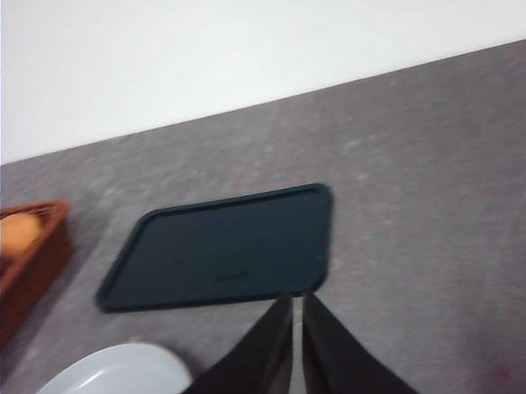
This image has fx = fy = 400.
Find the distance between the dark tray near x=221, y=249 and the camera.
approx. 45.6 centimeters
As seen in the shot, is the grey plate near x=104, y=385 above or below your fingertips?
below
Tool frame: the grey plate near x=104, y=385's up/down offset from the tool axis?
down by 20.7 centimeters
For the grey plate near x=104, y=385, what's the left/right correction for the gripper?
left by 17.0 centimeters
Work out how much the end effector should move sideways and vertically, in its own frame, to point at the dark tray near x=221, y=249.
left by 8.4 centimeters and down by 13.7 centimeters
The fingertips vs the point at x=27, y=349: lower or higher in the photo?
higher
